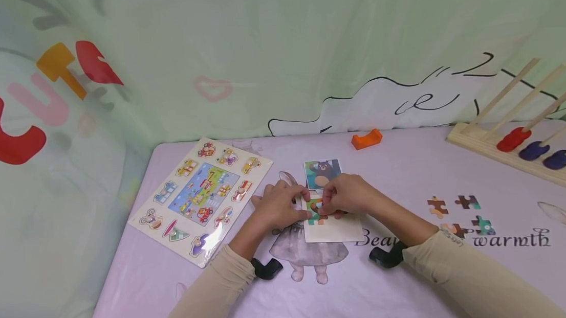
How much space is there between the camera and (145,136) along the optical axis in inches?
23.83

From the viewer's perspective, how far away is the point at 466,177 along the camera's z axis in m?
0.538

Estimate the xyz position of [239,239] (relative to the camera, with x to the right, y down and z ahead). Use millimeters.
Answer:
(-72, 146, 395)

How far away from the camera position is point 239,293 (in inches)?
15.08

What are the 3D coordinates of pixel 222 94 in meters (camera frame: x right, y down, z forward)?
(-0.128, -0.151, 0.506)

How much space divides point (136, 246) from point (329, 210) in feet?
1.366

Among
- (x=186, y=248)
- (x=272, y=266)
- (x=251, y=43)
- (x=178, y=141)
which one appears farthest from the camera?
(x=178, y=141)

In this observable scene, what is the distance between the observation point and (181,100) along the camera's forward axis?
0.528 metres

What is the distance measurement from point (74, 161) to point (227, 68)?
13.03 inches

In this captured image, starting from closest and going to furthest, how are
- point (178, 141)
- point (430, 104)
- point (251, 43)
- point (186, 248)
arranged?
point (251, 43) < point (186, 248) < point (430, 104) < point (178, 141)

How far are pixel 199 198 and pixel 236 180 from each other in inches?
3.79

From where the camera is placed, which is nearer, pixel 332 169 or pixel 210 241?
pixel 210 241

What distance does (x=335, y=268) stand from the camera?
1.475 feet

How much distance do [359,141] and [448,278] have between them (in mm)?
336

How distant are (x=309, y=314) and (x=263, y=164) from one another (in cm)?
33.8

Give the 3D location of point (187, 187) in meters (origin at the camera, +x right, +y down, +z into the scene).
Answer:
(-0.229, 0.076, 0.570)

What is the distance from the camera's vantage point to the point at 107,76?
0.462m

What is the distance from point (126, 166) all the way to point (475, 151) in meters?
0.783

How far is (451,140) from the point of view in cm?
58.8

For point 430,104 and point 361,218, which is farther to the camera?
point 430,104

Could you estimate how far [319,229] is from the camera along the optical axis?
49.2 centimetres

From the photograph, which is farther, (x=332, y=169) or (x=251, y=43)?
(x=332, y=169)

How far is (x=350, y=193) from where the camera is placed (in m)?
0.435
